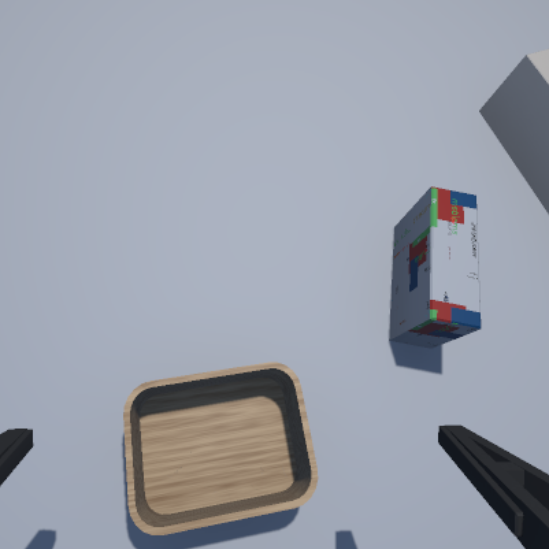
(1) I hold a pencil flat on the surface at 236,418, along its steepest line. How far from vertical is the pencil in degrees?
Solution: 90 deg.
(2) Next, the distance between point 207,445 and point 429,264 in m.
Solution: 0.130 m.
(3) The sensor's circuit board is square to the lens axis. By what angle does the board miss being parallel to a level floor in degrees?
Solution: 20 deg.
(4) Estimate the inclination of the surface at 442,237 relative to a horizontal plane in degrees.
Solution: 0 deg.
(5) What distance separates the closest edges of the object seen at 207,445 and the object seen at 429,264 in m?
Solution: 0.060 m.
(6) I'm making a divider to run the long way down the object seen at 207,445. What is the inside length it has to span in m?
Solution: 0.068 m.
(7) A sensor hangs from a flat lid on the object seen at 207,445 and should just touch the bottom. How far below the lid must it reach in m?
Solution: 0.033 m.
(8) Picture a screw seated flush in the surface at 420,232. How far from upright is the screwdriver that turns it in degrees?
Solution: 90 deg.
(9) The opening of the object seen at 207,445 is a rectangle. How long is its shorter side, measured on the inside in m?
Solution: 0.050 m.
